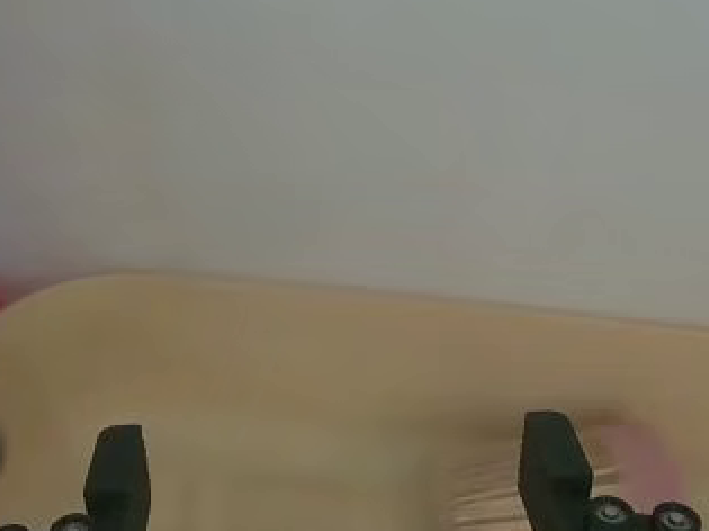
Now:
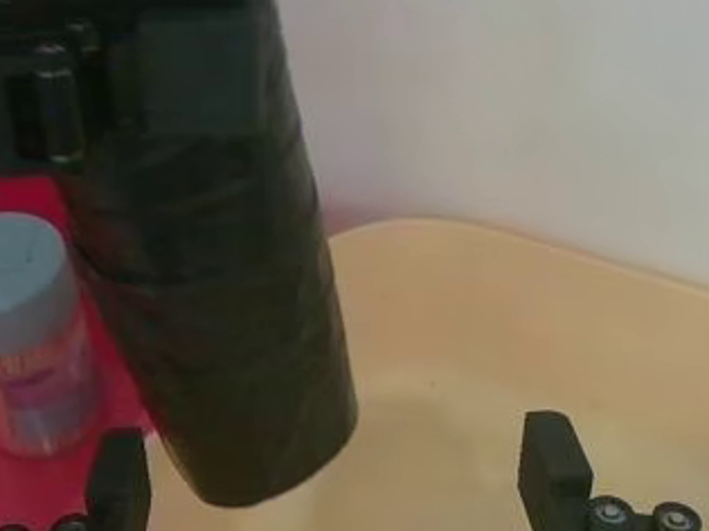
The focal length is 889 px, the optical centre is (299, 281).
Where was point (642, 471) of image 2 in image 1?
[323, 455]
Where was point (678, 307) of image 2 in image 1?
[304, 310]
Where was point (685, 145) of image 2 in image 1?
[268, 177]
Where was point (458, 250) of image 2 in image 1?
[122, 299]
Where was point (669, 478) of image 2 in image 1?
[344, 456]
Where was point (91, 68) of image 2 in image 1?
out of view
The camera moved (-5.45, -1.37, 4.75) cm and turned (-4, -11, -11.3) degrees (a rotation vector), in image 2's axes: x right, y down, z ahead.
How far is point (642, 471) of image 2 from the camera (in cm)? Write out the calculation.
Match in image 1: (323, 455)
Lens distortion: small
Without the rotation = (323, 455) rotated by (4, 11, 11.3) degrees = (465, 413)
Disparity in x = 465 - 642 = -177 px
Pixels from centre = 465 - 299 = 166 px
Depth = (focal length · move right - pixels from centre · move ahead) / disparity = (889 · (-5.45) - 166 · 4.75) / (-177) = (-4845.05 - 788.5) / (-177) = -5633.55 / (-177) = 31.8 cm
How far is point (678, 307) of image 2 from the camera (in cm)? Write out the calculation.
Match in image 1: (304, 310)
Lens distortion: small
Without the rotation = (304, 310) rotated by (4, 11, 11.3) degrees = (476, 266)
Disparity in x = 476 - 678 = -202 px
Pixels from centre = 476 - 299 = 177 px
Depth = (focal length · move right - pixels from centre · move ahead) / disparity = (889 · (-5.45) - 177 · 4.75) / (-202) = (-4845.05 - 840.75) / (-202) = -5685.8 / (-202) = 28.1 cm
